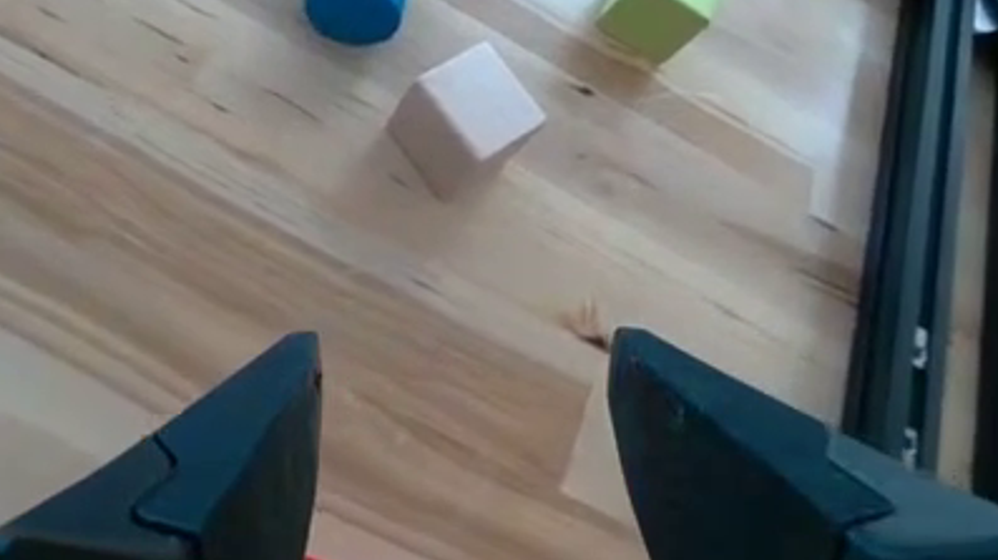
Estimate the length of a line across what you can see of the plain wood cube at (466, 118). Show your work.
Physical size ≈ 4.0 cm
Edges: (411, 163), (517, 79)
Size in the image = √((517 - 411)² + (163 - 79)²) = 135 px
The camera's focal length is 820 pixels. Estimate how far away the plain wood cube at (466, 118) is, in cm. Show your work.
Distance = focal length · physical size / size in the image = 820 · 4.0 / 135 = 24.3 cm
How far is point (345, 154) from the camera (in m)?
0.249
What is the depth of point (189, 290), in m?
0.220
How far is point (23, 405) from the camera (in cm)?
19.8
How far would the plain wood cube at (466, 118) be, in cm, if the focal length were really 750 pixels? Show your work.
Distance = focal length · physical size / size in the image = 750 · 4.0 / 135 = 22.2 cm
